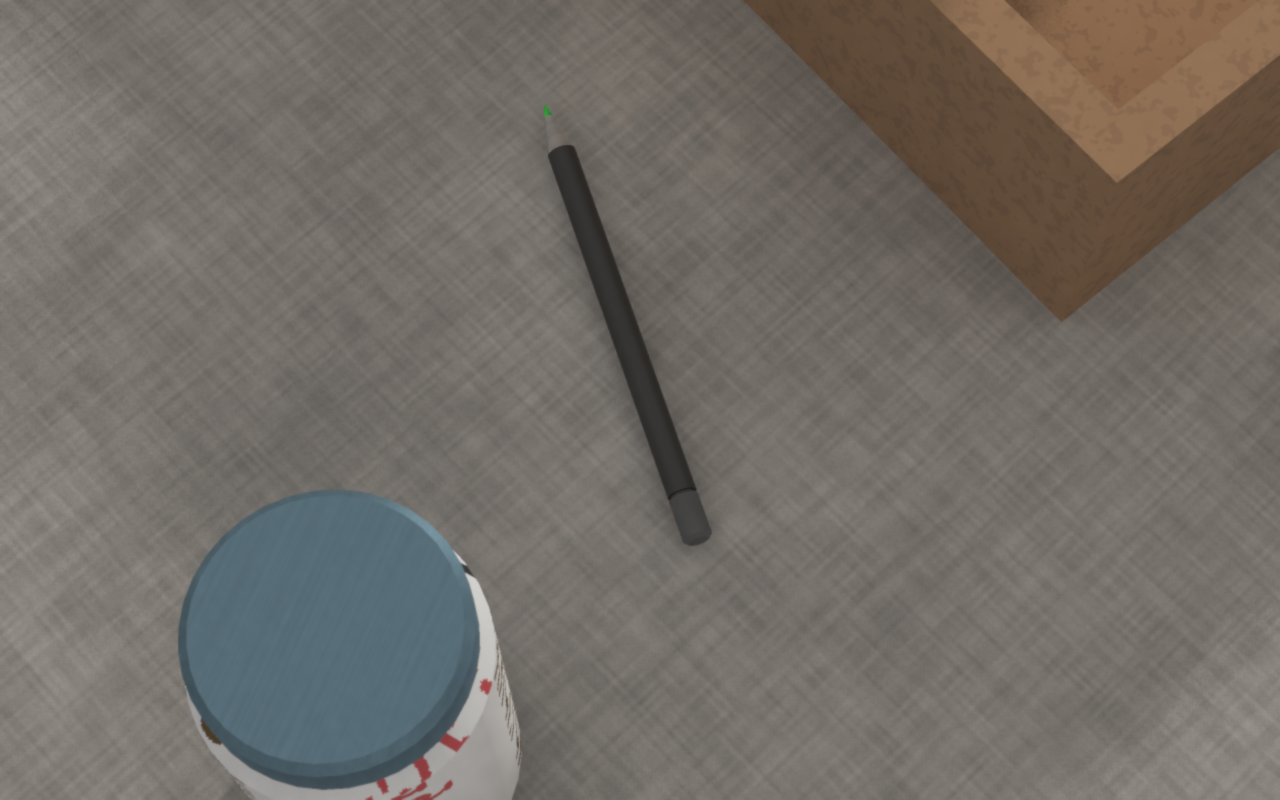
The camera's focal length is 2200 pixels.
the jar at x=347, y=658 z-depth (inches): 16.3
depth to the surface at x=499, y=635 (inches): 20.8
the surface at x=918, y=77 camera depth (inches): 21.2
